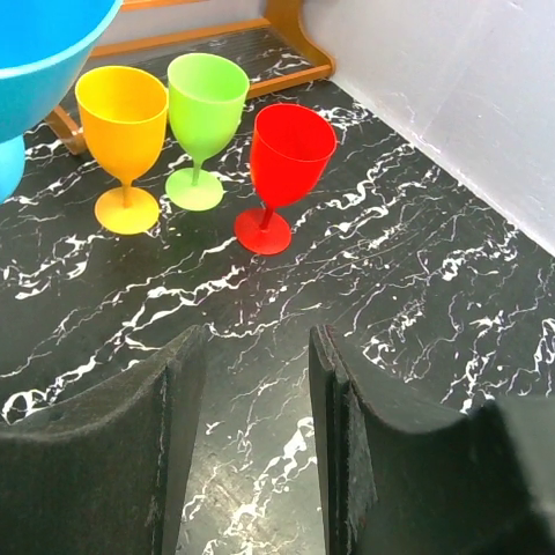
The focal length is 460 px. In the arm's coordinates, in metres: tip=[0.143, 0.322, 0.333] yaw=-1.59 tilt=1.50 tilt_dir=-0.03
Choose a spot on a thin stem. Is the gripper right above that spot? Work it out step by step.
Thin stem: at (267, 211)
Spot straight below the gripper: (197, 502)
Gap right in the picture: about 0.051 m
Gap up in the picture: about 0.315 m
Picture right, in the arm's axes = (cos(yaw), sin(yaw)) = (cos(-1.59), sin(-1.59)) = (-0.019, -1.000)
Picture up, in the arm's axes = (-sin(yaw), cos(yaw)) = (1.000, -0.019)
Move = gap right * picture right + gap up * picture up = 0.051 * (-0.019, -1.000) + 0.315 * (1.000, -0.019) = (0.314, -0.057) m
Goal = tip + move = (0.143, 0.322) + (0.314, -0.057) = (0.457, 0.265) m
Length of the move = sqrt(0.314^2 + (-0.057)^2) = 0.319 m
Lined up (within 0.02 m)? 0.319 >= 0.02, so no
